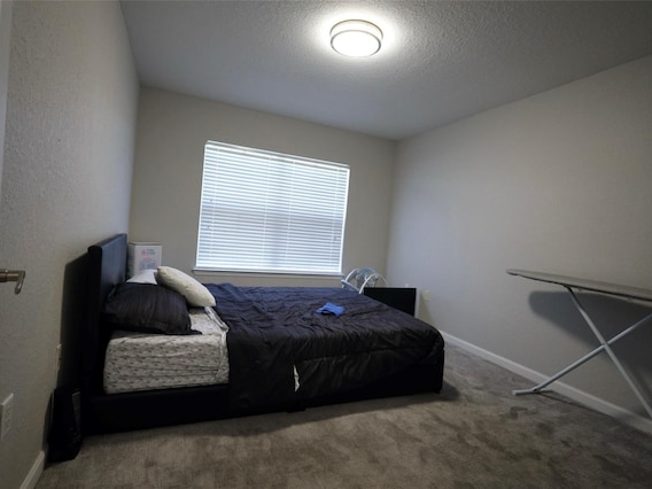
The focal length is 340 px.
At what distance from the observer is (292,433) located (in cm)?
196

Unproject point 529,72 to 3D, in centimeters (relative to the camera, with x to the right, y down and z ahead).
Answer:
(162, -136, 271)

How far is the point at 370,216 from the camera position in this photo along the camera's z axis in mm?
4908

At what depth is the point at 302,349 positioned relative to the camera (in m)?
2.18

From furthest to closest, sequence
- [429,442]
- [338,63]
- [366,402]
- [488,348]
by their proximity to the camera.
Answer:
[488,348] → [338,63] → [366,402] → [429,442]

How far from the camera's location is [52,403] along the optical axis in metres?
1.62

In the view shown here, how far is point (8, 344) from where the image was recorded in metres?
1.14

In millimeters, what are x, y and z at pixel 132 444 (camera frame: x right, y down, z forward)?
(-982, 1019, 1770)

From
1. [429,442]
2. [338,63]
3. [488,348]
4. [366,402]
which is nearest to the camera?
[429,442]

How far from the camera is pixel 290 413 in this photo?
216cm

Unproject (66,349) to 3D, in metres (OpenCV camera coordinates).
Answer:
(-1.33, 0.54, 1.79)

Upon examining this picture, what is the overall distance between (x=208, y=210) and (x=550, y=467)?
3799 millimetres

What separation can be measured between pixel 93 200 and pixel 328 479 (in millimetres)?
2021

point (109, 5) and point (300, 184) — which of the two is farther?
point (300, 184)

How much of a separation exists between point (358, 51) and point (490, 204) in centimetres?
200

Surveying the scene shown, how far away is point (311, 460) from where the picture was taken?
5.72 feet

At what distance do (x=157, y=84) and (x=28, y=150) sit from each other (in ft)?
9.41

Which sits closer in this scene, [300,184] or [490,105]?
[490,105]

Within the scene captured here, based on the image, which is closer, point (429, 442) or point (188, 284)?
point (429, 442)

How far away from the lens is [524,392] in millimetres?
2654

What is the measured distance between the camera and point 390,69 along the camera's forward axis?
2849 millimetres

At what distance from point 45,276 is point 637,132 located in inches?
141

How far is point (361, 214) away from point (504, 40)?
2.80 m
